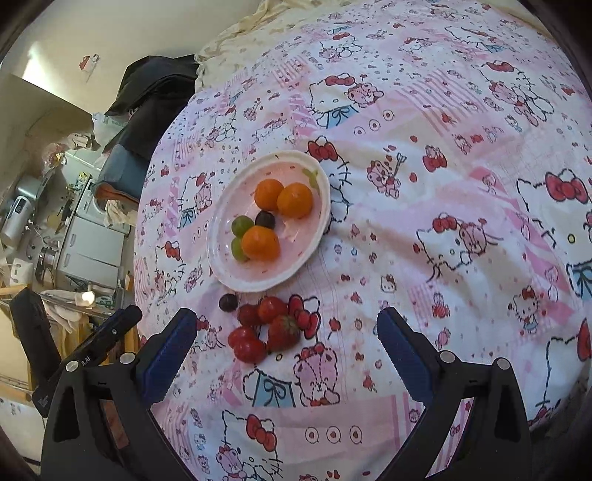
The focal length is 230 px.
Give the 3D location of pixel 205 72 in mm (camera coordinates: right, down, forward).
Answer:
(-402, -863, 837)

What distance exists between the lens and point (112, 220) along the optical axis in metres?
0.79

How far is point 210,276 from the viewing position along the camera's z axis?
1.044 feet

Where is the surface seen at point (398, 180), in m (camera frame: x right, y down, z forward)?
(0.116, -0.068, 0.210)

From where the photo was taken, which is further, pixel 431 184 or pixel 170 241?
pixel 170 241

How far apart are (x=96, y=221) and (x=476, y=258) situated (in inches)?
119.29

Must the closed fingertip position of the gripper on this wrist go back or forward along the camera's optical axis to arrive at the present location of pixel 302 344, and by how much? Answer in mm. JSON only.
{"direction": "forward", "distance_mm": 80}

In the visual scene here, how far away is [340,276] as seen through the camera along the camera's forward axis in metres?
0.22

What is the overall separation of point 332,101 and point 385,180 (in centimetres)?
16.4

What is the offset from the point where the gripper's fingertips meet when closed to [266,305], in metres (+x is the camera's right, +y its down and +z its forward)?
(-0.023, 0.027, 0.108)

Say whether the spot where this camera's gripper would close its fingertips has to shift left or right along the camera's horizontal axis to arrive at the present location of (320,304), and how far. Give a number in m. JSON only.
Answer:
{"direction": "right", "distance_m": 0.033}

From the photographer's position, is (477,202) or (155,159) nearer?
(477,202)

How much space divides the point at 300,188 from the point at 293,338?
0.535ft

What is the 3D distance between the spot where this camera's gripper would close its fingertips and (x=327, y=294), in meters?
0.11

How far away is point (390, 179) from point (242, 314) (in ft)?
0.73

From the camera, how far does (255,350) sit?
22.0cm

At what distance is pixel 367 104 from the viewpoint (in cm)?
24.8

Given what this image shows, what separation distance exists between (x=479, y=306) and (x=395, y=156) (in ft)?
0.56

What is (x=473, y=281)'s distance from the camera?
0.13 m

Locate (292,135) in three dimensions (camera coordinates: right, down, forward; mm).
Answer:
(9, -168, 318)

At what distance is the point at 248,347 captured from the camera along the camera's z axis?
0.728 feet

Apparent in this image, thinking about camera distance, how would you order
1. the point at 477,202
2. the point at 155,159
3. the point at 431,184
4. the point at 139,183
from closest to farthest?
1. the point at 477,202
2. the point at 431,184
3. the point at 155,159
4. the point at 139,183

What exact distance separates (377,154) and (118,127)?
123.6cm

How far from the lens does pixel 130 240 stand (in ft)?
7.36

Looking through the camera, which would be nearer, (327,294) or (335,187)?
(327,294)

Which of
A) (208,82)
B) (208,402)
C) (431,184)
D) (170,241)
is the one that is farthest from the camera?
(208,82)

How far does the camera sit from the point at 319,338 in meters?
0.20
